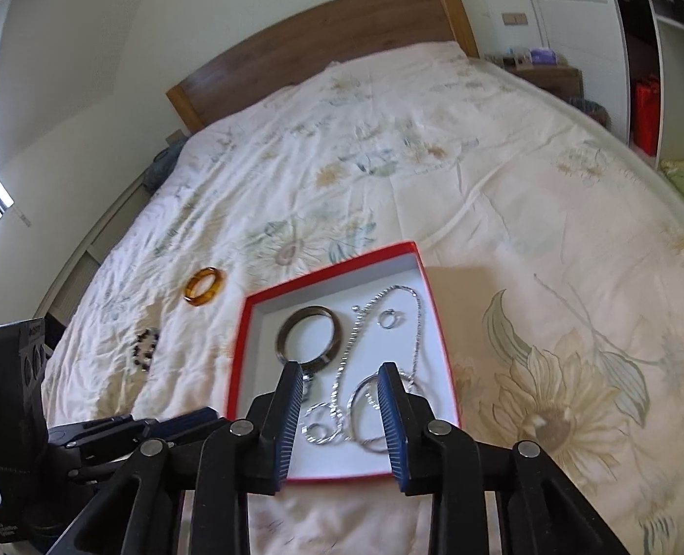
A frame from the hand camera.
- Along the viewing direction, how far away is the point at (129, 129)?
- about 1627 millimetres
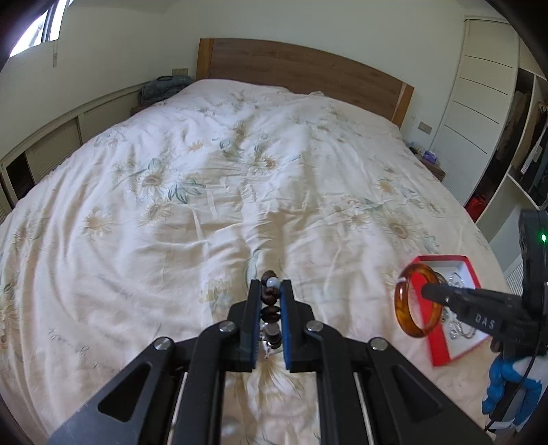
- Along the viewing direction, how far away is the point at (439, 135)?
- about 1453 millimetres
